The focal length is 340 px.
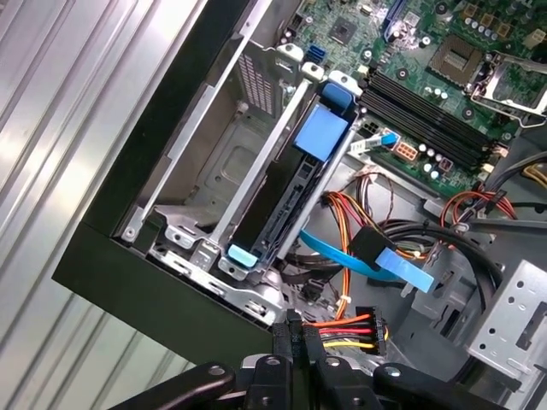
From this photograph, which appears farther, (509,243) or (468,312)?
(468,312)

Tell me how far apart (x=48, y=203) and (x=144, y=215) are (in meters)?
0.242

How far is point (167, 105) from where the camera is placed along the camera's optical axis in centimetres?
17.5

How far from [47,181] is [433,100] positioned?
0.404 metres

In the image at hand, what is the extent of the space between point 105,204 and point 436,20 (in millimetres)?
343

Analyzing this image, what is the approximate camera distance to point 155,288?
0.579 feet

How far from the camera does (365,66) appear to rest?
0.329 metres

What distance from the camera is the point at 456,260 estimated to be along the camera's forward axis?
0.287 m

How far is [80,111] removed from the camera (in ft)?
1.155

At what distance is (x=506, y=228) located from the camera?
0.261m

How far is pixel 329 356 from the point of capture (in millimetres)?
112

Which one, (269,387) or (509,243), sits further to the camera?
(509,243)

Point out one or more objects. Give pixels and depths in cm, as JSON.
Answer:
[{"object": "metal bay rails", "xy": [257, 163], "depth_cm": 19.5}, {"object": "power connector", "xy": [367, 328], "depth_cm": 17.8}, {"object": "disk", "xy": [278, 206], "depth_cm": 19.5}]

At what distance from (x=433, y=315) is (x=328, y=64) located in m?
0.250

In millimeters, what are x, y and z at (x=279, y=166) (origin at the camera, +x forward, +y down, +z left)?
(194, -25, -3)

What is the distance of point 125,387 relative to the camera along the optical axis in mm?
355

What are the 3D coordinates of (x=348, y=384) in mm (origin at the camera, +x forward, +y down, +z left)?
(91, 47, -20)
